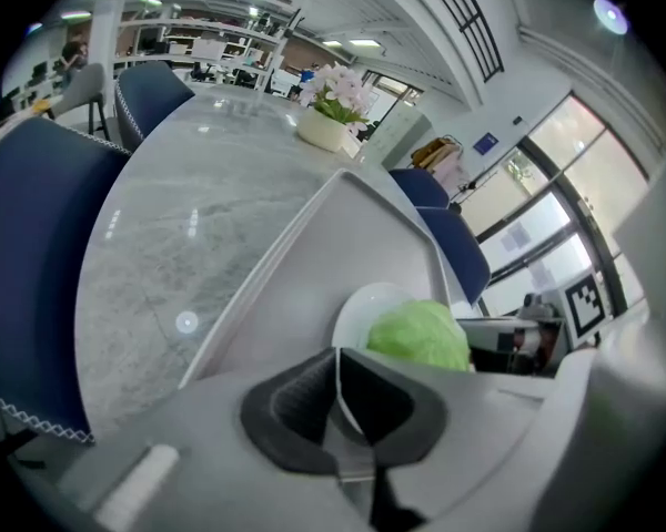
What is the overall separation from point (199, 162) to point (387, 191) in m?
0.451

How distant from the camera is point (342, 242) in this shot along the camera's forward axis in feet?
0.675

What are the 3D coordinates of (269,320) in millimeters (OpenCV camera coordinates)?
(-49, 42, 119)

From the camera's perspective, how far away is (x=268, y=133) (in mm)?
288

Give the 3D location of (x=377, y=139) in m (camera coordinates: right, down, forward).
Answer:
(1.060, -3.012, 3.334)

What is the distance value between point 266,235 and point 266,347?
4.29 inches

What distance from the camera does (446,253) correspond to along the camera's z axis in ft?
1.533

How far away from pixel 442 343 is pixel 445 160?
11.669 ft

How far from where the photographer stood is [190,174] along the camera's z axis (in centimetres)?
14.9

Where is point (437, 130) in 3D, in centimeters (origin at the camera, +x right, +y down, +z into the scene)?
(223.2, -291.2, 263.0)

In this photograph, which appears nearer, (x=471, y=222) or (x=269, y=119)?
(x=269, y=119)

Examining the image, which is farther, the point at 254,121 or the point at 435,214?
the point at 435,214

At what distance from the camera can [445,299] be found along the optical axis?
248 millimetres

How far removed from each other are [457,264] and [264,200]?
21.38 inches

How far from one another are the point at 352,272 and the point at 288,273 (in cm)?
7.6

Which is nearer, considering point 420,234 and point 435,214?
point 420,234

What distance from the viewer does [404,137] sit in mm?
2927

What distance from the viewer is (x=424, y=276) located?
27.6 cm

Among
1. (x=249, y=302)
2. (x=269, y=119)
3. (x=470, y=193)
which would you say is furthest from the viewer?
(x=470, y=193)

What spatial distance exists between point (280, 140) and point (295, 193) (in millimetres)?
186

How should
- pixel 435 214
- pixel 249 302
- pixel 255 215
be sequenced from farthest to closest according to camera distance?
pixel 435 214 > pixel 255 215 > pixel 249 302

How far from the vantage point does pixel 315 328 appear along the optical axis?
13.6 centimetres

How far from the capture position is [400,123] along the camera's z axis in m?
2.870
